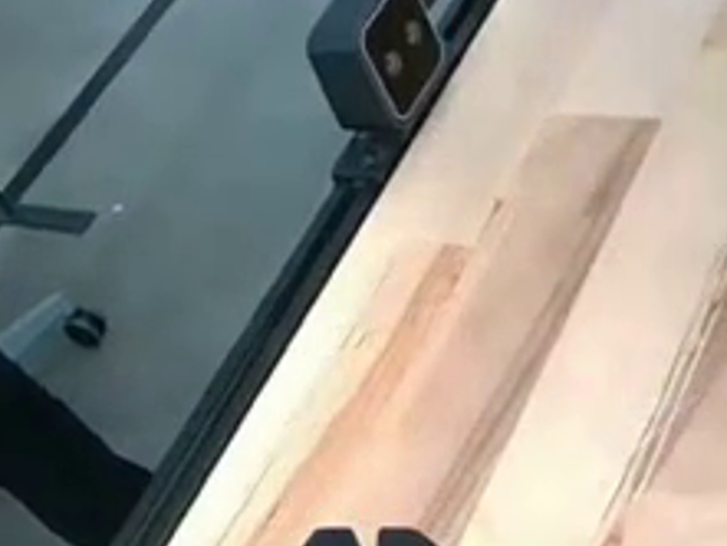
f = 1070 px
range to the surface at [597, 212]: 0.380 metres
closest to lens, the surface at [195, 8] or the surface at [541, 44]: The surface at [541, 44]
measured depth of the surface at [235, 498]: 0.349 metres
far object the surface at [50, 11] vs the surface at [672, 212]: The surface at [50, 11]
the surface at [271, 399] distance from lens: 0.373 metres
